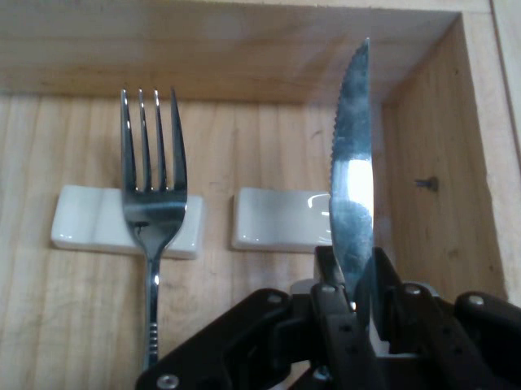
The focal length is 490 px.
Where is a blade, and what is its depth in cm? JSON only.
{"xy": [352, 164], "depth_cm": 16.7}
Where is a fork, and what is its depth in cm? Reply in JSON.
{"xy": [155, 211], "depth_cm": 24.9}
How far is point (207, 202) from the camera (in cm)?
27.7
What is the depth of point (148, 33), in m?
0.237
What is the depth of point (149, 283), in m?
0.247
